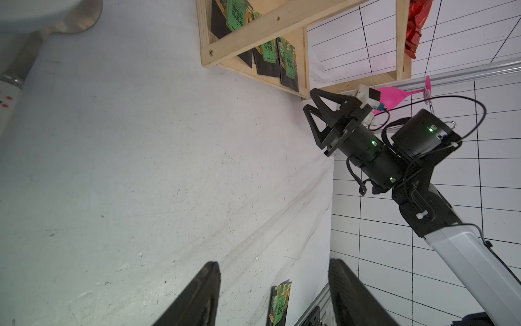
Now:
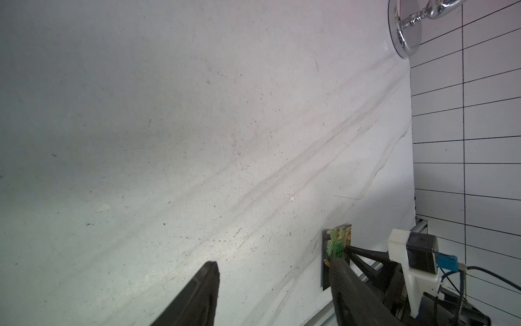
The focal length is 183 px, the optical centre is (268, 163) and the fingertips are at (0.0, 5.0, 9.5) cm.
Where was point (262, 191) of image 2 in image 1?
[239, 252]
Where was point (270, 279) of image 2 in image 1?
out of view
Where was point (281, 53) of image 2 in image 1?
[268, 146]
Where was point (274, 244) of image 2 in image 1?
[238, 300]
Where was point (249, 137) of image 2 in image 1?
[239, 206]
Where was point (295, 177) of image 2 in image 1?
[261, 240]
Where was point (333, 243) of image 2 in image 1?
[277, 298]
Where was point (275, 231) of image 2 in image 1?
[241, 288]
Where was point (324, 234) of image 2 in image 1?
[273, 290]
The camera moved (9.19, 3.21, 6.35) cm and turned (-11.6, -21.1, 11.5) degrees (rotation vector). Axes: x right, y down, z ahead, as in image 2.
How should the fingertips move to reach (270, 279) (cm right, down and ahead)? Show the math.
Match in image 1: out of view, so can't triangulate
Estimated depth ≈ 24.6 cm
Right of the camera ≈ 0.2 cm
Down from the camera ≈ 14.6 cm
Offset = (right, down, depth) − fingertips = (0.2, 14.6, 24.6) − (0.0, 5.0, 9.5) = (0.2, 9.6, 15.1) cm
Would the fingertips close on that exact spot? no
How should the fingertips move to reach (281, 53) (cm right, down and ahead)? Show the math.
Match in image 1: (268, 146)
Lens distortion: small
Without the rotation = (268, 146) rotated by (11.6, 21.1, -11.5) degrees = (332, 98)
Disparity in x = 332 − 281 = 51 px
Pixels from centre = 332 − 268 = 64 px
Depth = (focal length × move right − pixels from centre × move ahead) / disparity = (183 × 9.19 − 64 × 6.35) / 51 = (1681.77 − 406.4) / 51 = 1275.37 / 51 = 25.0 cm
Right of the camera ≈ 1.7 cm
Down from the camera ≈ -14.2 cm
Offset = (right, down, depth) − fingertips = (1.7, -14.2, 25.0) − (0.0, 5.0, 9.5) = (1.7, -19.2, 15.5) cm
Would the fingertips close on that exact spot? no
